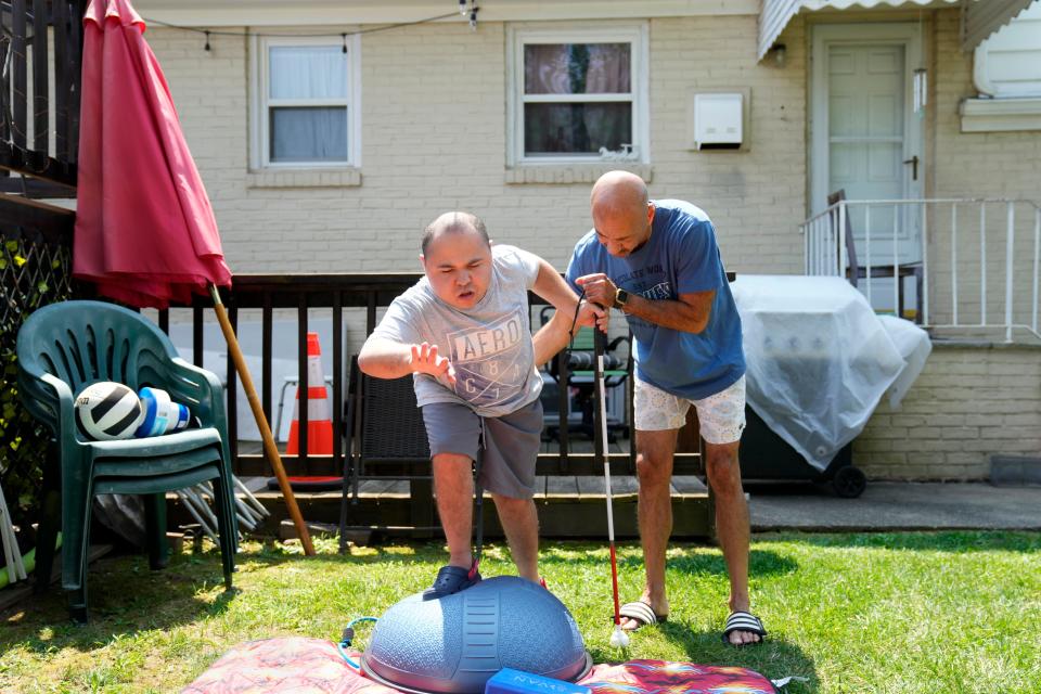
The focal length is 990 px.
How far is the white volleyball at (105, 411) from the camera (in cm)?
382.6
